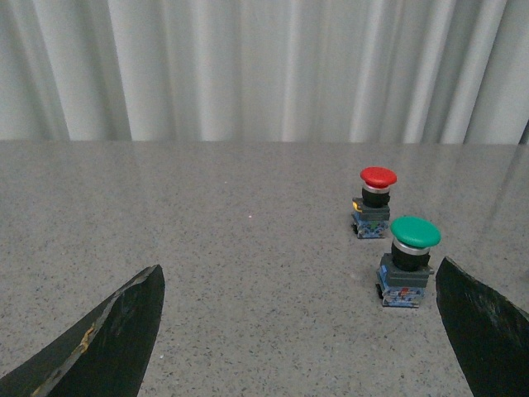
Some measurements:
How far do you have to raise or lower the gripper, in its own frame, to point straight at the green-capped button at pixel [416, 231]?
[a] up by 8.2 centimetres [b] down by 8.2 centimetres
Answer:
[b] down by 8.2 centimetres
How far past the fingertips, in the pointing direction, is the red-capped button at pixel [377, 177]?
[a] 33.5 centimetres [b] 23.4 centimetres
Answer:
[b] 23.4 centimetres
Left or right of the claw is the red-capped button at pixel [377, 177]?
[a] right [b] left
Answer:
[a] right
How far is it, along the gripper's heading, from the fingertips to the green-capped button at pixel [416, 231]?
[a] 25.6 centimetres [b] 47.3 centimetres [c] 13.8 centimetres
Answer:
[c] 13.8 centimetres
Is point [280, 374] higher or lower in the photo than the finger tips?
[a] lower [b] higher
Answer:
[a] lower
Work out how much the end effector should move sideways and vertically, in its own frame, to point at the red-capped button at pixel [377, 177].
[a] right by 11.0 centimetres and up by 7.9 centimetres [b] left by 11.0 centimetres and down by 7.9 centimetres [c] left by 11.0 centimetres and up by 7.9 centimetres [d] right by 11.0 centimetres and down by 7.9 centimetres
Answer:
[d] right by 11.0 centimetres and down by 7.9 centimetres
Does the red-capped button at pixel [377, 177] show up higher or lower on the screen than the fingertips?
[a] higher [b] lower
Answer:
[a] higher
